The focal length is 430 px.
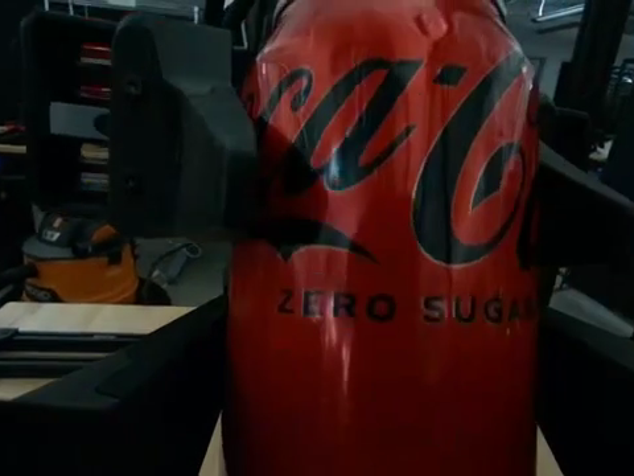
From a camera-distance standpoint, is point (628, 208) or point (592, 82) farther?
point (592, 82)

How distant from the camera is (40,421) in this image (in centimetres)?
4.5

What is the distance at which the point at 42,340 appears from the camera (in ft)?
1.886

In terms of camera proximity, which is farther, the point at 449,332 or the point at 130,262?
the point at 130,262

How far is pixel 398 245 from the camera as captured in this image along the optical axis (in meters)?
0.069

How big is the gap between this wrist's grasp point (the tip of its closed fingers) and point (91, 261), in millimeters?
2031

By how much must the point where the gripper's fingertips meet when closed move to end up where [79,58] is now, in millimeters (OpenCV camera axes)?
(-88, -75, 26)

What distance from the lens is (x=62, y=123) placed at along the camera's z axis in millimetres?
134

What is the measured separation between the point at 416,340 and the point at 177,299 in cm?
247.7

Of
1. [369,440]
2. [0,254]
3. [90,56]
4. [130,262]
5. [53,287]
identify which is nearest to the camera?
[369,440]

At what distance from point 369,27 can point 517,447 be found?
3.07 inches

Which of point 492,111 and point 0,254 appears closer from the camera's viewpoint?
point 492,111

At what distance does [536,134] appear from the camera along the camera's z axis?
0.082 meters

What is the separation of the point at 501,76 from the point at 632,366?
0.053 m

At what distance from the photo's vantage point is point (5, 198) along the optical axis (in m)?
2.435

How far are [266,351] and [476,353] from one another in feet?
0.117

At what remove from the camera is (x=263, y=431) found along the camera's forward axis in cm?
7.5

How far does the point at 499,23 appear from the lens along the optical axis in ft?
0.261

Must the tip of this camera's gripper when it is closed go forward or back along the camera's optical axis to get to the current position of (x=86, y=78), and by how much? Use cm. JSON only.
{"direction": "forward", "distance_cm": 2.8}

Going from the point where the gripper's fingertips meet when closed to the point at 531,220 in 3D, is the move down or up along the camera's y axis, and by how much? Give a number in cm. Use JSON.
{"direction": "up", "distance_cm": 2.3}

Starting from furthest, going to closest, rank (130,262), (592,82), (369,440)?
(130,262) → (592,82) → (369,440)

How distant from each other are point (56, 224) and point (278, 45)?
7.196 ft

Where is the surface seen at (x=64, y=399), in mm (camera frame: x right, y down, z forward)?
(-33, 21, 58)

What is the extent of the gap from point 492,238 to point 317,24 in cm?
4.8

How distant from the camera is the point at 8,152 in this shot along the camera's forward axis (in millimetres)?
2328

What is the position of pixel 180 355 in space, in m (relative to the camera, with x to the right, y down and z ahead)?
(-0.024, 0.020, 0.075)

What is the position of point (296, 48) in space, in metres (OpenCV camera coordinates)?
(-0.004, -0.034, 0.077)
